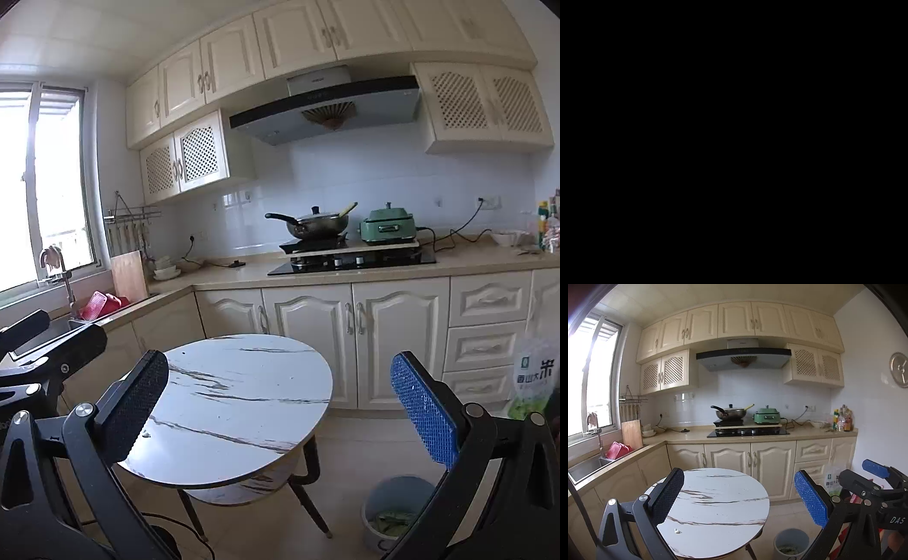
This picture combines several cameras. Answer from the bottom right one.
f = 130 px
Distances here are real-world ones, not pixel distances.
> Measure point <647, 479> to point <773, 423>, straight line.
4.3 ft
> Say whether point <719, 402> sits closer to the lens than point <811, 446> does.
No
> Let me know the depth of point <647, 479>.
2.9 ft
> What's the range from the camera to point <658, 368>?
4.7 ft
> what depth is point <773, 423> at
4.5 ft
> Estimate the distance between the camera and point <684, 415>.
6.0 ft
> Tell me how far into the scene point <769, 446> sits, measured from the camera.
4.3 ft
